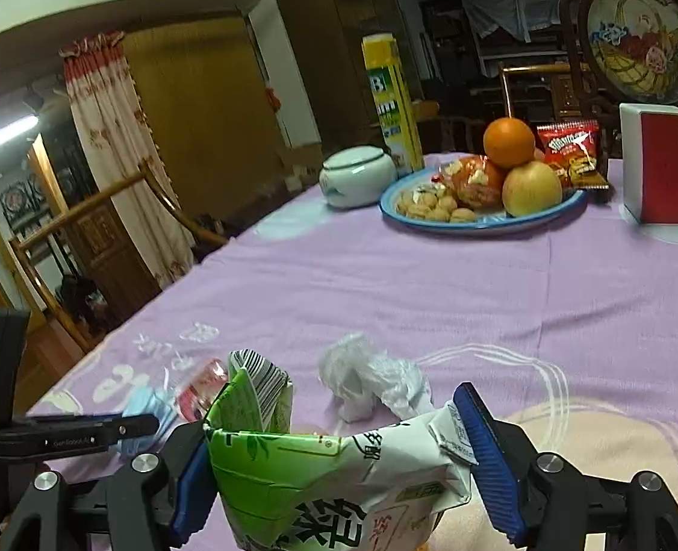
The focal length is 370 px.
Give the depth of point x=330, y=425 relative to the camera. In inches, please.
The camera is 9.6 inches from point x=330, y=425.
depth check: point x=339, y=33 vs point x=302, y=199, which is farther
Point x=339, y=33 lies farther out.
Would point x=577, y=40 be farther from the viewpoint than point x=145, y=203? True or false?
false
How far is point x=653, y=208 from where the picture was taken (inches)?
I'd say 12.7 inches.
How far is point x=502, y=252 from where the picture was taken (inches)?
It's 14.7 inches away.
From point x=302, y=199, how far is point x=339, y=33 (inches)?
73.4 inches or so.
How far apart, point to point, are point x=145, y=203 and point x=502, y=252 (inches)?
The distance is about 72.3 inches.
